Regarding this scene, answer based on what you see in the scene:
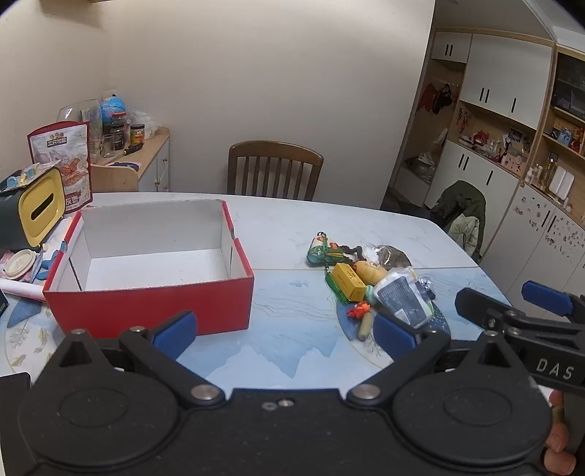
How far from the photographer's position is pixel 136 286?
0.409 metres

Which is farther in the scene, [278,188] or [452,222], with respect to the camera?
[452,222]

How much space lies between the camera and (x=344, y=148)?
1.389 m

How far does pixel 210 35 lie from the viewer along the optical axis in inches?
35.28

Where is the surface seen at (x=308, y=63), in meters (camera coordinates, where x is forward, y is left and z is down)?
(1.075, -0.100, -0.884)

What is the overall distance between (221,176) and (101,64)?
33.54 inches

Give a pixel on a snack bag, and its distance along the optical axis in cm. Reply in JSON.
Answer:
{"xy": [62, 165], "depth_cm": 46.3}

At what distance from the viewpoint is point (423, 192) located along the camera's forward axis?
8.961 ft

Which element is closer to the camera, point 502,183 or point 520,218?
point 520,218

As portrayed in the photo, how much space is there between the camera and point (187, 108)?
1.086 m

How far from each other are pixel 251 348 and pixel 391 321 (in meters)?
0.290

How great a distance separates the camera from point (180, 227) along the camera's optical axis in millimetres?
475

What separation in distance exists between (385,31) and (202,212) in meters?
1.356

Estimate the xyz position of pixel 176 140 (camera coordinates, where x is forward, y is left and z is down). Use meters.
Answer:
(1.163, 0.536, -0.529)

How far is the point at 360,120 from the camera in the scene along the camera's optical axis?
4.286ft

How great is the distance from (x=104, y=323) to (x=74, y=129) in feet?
1.597

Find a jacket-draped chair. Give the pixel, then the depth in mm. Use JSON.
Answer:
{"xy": [463, 216], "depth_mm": 1424}

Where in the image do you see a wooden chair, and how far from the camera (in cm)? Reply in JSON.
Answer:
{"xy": [274, 170], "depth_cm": 130.3}

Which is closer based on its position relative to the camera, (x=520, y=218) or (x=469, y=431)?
(x=469, y=431)

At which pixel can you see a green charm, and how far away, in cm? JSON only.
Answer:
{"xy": [324, 251], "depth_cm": 53.6}

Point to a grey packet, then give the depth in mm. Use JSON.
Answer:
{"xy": [402, 298], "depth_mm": 440}

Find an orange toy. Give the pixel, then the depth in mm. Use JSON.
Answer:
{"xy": [357, 311], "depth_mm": 434}

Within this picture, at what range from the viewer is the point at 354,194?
1582 millimetres
